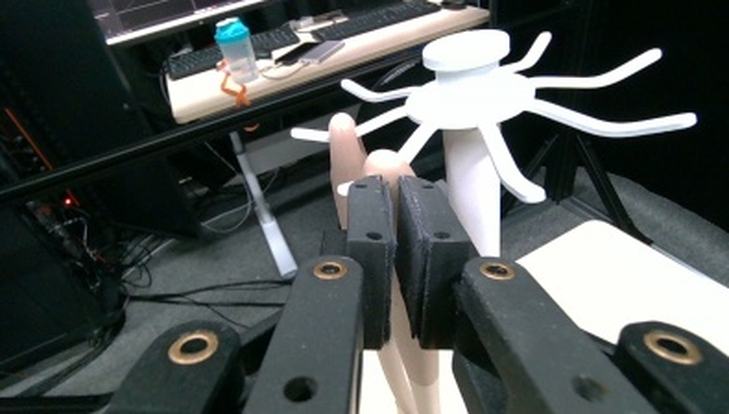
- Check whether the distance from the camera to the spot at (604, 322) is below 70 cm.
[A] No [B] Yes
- B
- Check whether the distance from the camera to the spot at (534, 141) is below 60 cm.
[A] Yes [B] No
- B
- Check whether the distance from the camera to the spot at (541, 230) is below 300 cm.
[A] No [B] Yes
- B
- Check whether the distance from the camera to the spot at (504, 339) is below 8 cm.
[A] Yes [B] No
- A
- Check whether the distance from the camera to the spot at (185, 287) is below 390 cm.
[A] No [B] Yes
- B
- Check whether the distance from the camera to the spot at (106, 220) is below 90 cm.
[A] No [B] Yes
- A
